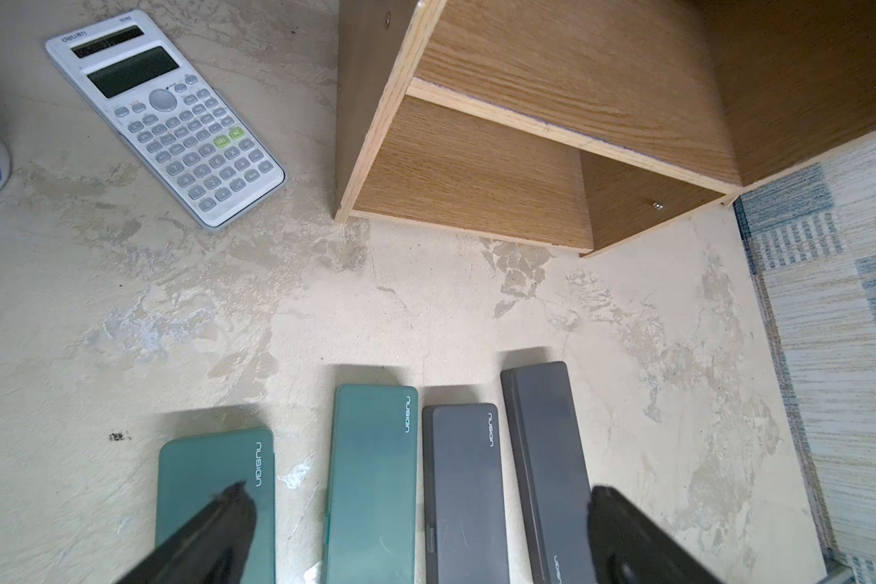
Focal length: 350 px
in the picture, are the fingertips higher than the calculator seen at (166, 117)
No.
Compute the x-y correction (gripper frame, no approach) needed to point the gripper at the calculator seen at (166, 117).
In gripper coordinates, pointing the fingers straight at the calculator seen at (166, 117) calls for a shift of 20.0 cm left and 8.7 cm up.
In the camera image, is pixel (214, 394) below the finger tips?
No.
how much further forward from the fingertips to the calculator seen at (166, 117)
Close to 24.3 cm.
